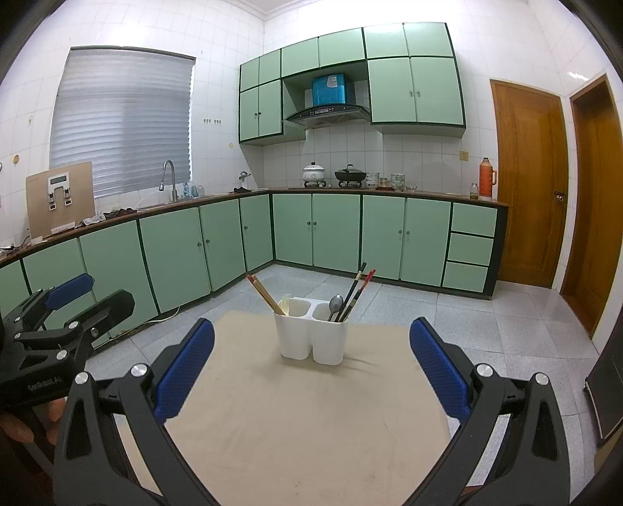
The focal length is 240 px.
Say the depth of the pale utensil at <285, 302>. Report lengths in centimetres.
52 centimeters.

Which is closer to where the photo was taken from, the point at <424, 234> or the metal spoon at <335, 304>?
The metal spoon at <335, 304>.

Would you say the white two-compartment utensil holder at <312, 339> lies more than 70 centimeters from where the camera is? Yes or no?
No.

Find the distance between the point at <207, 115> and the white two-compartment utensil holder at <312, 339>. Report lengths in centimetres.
251 centimeters.

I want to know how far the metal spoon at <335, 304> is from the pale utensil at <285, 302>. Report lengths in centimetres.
11 centimeters.

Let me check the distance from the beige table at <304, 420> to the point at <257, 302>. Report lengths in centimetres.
148 centimeters.

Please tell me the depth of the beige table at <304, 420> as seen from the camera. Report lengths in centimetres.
34 centimeters.

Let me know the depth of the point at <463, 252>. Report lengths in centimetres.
158 centimeters.

